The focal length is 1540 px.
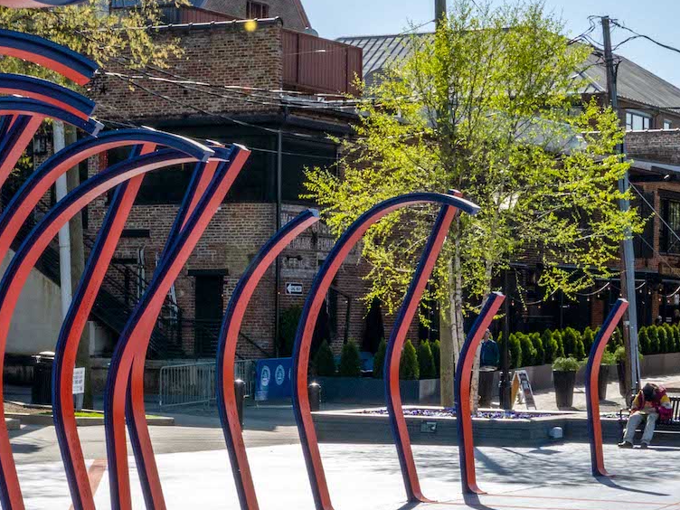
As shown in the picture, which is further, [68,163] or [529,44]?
[529,44]

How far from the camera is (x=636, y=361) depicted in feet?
101

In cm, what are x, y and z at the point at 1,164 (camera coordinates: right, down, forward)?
(-201, -54, 902)

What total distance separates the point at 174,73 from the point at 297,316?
6448 mm

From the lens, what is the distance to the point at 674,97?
243 ft

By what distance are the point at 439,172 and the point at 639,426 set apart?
5244 millimetres

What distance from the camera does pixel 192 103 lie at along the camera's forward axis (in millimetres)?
36060

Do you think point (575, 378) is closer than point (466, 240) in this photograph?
No

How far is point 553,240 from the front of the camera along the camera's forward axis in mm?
25063

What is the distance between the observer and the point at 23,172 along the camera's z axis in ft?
110

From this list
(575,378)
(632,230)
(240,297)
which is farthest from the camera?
(575,378)

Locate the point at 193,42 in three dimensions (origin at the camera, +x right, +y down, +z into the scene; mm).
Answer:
(-3433, -4965, 36042)

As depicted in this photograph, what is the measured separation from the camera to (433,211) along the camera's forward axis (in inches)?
1111

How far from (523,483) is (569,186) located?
333 inches

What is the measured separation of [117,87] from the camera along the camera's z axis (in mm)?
36608

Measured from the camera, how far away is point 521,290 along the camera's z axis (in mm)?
42938

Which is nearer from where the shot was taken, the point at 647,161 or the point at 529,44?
the point at 529,44

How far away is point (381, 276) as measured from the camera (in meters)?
28.3

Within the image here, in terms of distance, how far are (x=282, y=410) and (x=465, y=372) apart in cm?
1571

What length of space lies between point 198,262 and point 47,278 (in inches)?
141

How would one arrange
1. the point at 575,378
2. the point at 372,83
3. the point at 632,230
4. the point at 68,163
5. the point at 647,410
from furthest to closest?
the point at 372,83, the point at 575,378, the point at 632,230, the point at 647,410, the point at 68,163

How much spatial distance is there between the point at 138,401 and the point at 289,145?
24.1 metres

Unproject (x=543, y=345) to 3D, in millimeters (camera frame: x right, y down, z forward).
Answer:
(5057, 2282, 39327)
